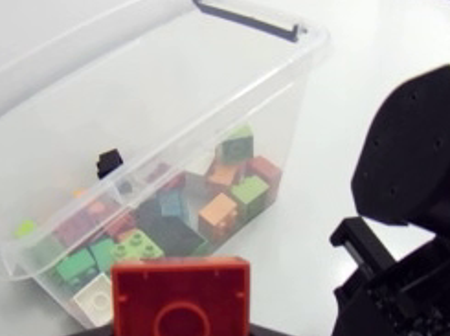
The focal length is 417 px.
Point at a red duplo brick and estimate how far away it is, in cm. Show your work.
Location: (182, 325)
Endpoints: (113, 325), (248, 325)
Size in pixels = 248 - 113 = 135 px
Actual size ≈ 3.2 cm
Depth = focal length × actual size / size in pixels = 417 × 3.2 / 135 = 9.9 cm
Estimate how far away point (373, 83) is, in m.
0.520
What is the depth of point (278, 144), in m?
0.334
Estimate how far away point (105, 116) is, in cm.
38.2
